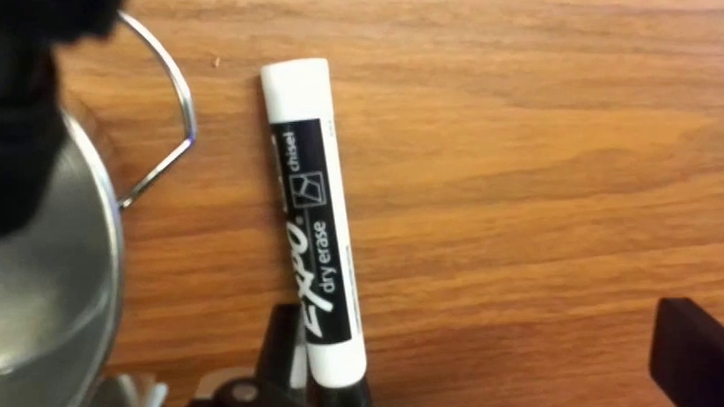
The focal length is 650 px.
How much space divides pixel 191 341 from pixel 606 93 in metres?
0.150

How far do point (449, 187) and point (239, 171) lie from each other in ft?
0.209

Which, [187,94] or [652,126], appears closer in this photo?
[187,94]

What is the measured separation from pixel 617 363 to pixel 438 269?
77 millimetres

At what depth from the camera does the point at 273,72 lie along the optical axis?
0.170 meters

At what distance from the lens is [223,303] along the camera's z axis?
188mm

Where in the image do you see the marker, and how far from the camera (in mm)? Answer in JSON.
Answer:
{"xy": [322, 226], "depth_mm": 174}

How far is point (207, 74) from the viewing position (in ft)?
0.589

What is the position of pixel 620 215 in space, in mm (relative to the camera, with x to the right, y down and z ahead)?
(87, 4, 215)

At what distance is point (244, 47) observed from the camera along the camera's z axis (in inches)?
7.12

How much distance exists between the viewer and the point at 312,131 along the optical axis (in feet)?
0.559

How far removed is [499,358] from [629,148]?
81 millimetres

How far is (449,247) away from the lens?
0.663 ft

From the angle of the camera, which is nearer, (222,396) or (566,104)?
(222,396)

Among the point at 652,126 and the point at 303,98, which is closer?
the point at 303,98

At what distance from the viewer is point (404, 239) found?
198 mm

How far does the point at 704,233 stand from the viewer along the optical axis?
0.735 ft

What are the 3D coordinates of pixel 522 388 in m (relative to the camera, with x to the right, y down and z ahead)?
(0.054, 0.063, 0.214)
